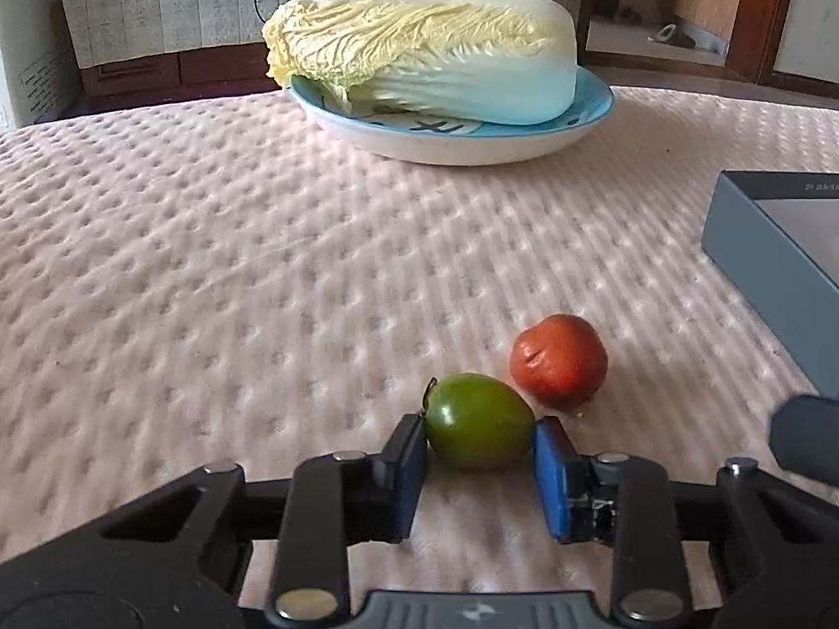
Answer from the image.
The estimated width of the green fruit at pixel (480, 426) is 2.9 centimeters.
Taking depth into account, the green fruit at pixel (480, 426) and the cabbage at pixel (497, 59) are 23.4 centimeters apart.
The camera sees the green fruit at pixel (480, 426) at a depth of 14.8 centimeters.
